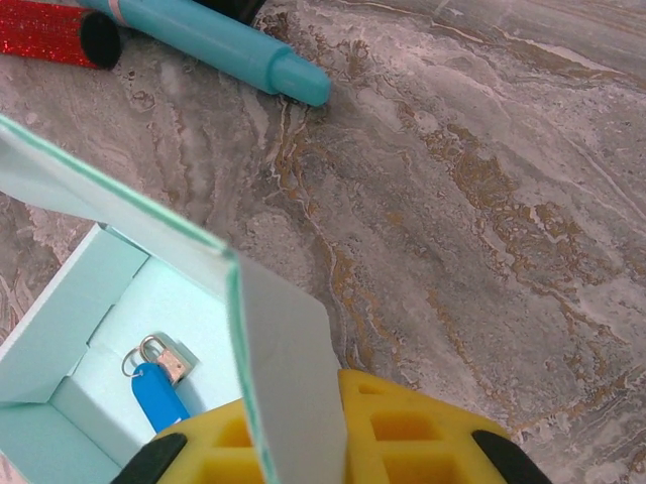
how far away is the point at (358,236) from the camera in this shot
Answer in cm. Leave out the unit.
22.2
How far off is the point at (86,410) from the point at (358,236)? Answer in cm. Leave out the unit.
17.8
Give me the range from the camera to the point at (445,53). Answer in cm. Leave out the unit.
25.2
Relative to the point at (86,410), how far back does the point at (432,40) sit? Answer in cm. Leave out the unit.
4.3
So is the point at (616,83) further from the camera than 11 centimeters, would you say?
Yes
